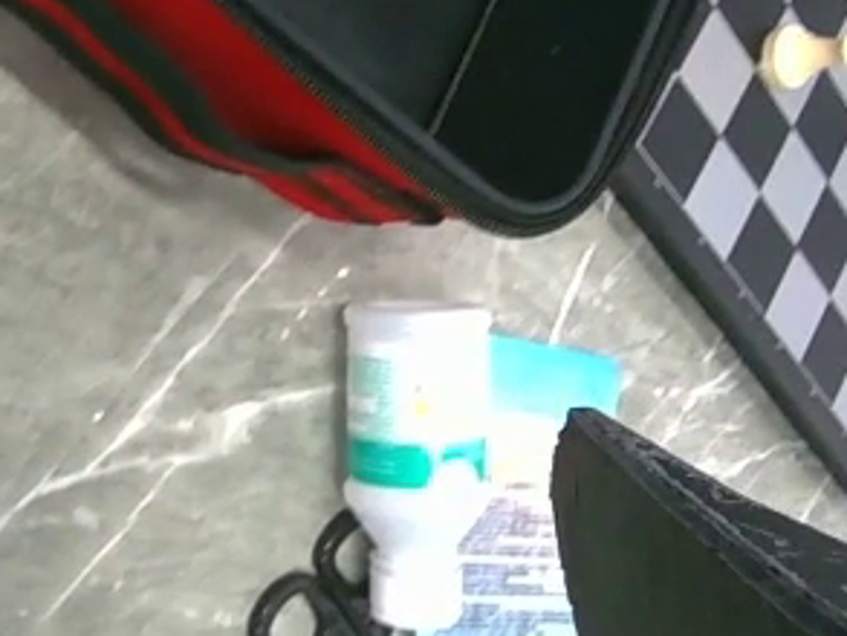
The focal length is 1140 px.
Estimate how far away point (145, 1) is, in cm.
24.9
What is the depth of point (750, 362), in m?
0.489
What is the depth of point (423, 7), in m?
0.373
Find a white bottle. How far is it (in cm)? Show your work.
Pixel: (414, 490)
Endpoints: (417, 304), (417, 628)
Size in the image = 628 - 304 = 324 px
Physical size ≈ 10.0 cm
Distance = focal length * physical size / size in the image = 1140 * 10.0 / 324 = 35.2 cm
